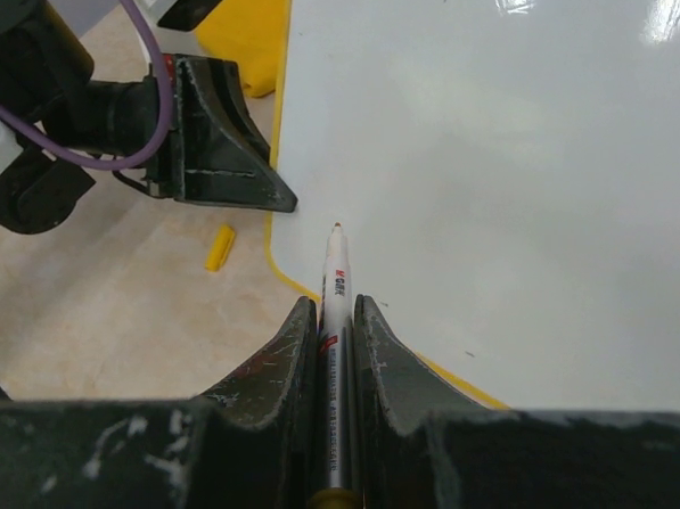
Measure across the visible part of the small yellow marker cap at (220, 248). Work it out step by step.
Real span ≈ 4.1 cm
Edges: (211, 271), (229, 227)
Span in the image = √((229 - 211)² + (271 - 227)²) = 48 px
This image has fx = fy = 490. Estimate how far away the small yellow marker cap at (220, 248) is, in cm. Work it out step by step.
Depth = focal length · real span / span in the image = 490 · 4.1 / 48 = 41.9 cm
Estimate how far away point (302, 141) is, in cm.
32.7
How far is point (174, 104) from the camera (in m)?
0.330
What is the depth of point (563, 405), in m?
0.290
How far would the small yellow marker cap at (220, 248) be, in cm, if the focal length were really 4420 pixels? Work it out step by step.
Depth = focal length · real span / span in the image = 4420 · 4.1 / 48 = 377.5 cm
